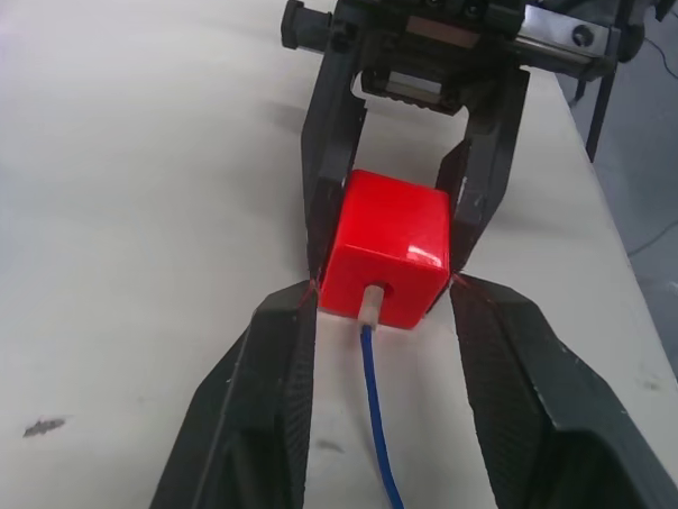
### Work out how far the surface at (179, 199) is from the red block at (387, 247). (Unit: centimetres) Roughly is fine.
7

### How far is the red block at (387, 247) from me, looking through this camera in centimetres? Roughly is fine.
11

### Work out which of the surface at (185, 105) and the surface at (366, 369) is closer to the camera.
surface at (366, 369)

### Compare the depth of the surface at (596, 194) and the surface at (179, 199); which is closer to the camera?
surface at (179, 199)

